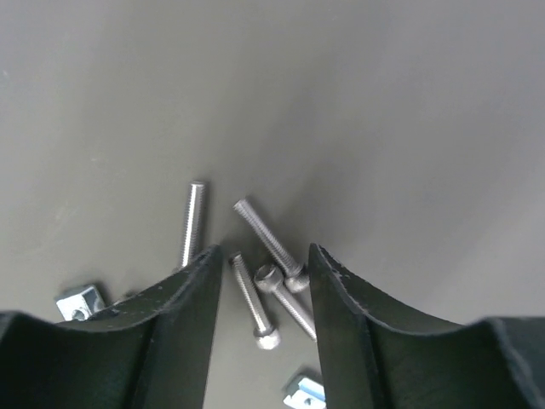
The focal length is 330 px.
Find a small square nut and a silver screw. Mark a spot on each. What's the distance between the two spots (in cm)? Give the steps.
Small square nut: at (78, 302), depth ≈ 14.8 cm
Silver screw: at (267, 336), depth ≈ 16.3 cm
Difference in the image plane ≈ 8.7 cm
Depth difference = 16.3 - 14.8 = 1.5 cm
Straight-line distance = √(difference in the image plane² + depth difference²) = √(8.7² + 1.5²) = 8.8 cm
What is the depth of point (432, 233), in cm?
15.9
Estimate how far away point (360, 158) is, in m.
0.146
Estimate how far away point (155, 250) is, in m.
0.149
